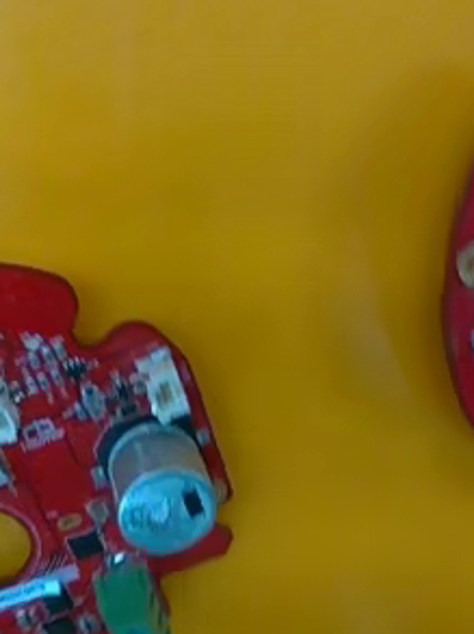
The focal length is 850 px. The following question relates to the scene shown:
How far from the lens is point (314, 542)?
0.17m

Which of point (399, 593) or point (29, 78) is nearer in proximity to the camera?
point (29, 78)

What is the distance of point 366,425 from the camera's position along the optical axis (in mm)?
161

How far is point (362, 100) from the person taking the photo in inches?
5.73

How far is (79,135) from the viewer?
0.449ft

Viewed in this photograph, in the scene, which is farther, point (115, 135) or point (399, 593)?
point (399, 593)

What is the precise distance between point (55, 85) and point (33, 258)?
0.03m

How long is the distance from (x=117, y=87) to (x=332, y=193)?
0.04 metres

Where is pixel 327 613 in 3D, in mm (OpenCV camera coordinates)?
(18, 60, 170)

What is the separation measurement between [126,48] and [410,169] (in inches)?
2.01

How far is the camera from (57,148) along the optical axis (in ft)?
0.45

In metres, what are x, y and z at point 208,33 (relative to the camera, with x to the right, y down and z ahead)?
(-0.005, -0.044, 0.138)

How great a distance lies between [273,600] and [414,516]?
1.26 inches

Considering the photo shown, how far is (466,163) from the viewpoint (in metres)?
0.15

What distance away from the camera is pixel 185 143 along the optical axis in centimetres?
14.1

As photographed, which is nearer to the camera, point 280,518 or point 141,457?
point 141,457

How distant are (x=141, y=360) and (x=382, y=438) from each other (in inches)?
2.03

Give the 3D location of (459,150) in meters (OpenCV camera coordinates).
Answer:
(0.037, -0.027, 0.151)

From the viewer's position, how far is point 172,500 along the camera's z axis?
0.13 meters

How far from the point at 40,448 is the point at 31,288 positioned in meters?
0.03

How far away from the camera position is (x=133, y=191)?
5.55 inches
